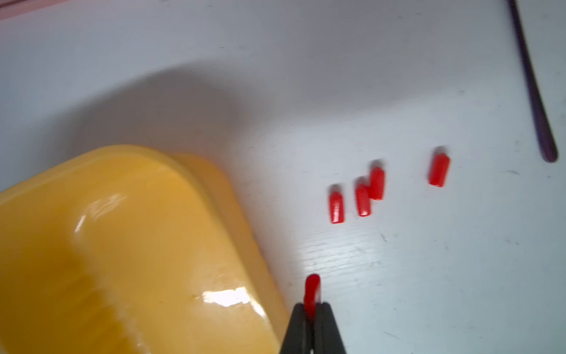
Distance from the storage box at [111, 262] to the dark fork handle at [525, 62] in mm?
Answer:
360 mm.
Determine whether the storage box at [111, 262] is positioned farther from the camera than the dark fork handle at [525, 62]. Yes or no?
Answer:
Yes.
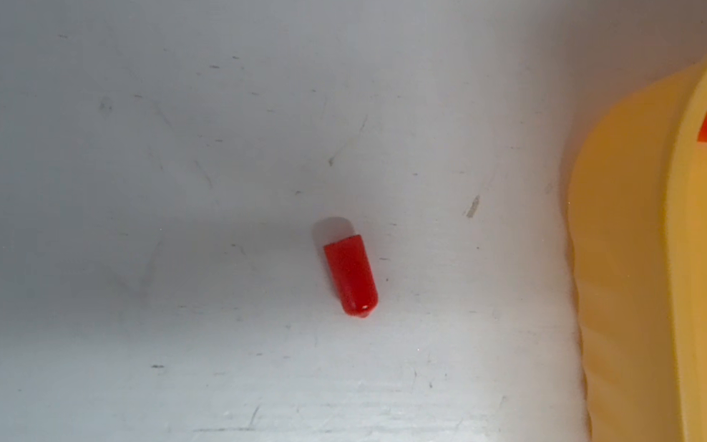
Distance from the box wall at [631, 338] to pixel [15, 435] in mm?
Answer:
179 mm.
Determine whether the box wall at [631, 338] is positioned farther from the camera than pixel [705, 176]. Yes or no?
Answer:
No.
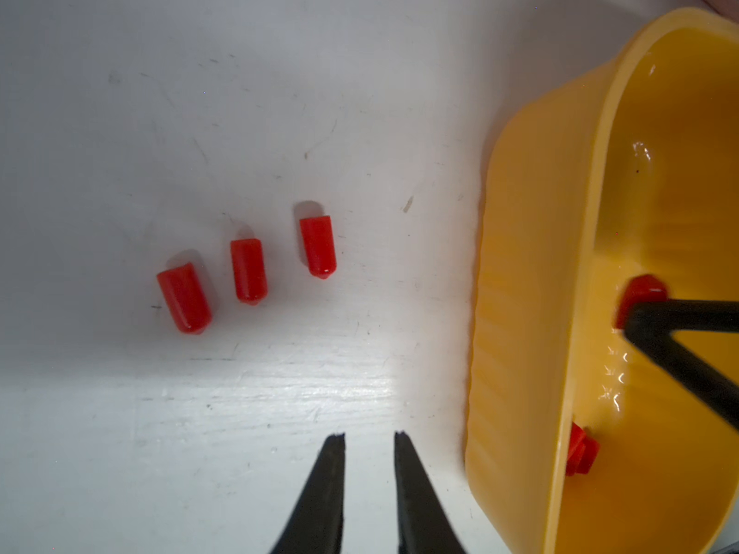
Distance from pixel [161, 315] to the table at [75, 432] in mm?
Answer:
48 mm.
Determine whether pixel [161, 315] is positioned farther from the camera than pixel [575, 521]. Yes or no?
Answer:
No.
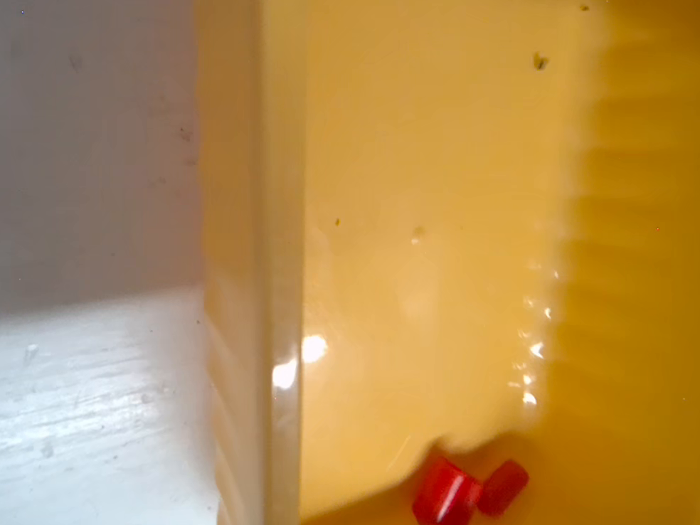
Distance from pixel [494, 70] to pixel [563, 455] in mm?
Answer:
143 mm.
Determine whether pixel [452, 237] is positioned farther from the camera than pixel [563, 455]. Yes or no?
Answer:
No.
